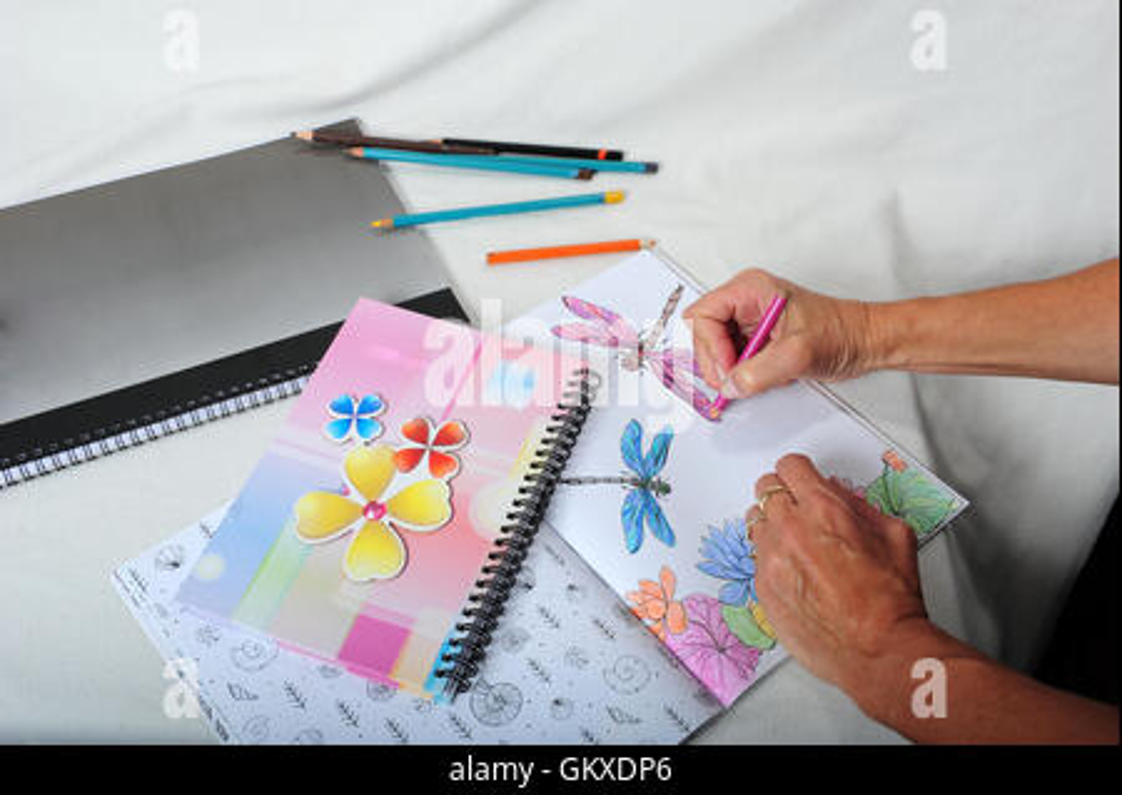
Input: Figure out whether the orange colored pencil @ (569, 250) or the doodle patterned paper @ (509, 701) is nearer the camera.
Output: Comparing the doodle patterned paper @ (509, 701) and the orange colored pencil @ (569, 250), the smaller distance from the camera belongs to the doodle patterned paper.
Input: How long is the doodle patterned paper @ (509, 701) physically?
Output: At full length, the doodle patterned paper @ (509, 701) measures close to 29.3 centimeters.
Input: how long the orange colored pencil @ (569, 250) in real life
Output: The true length of the orange colored pencil @ (569, 250), not its pixel size, is 11.5 centimeters.
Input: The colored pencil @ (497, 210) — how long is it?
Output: The actual length of the colored pencil @ (497, 210) is close to 17.4 centimeters.
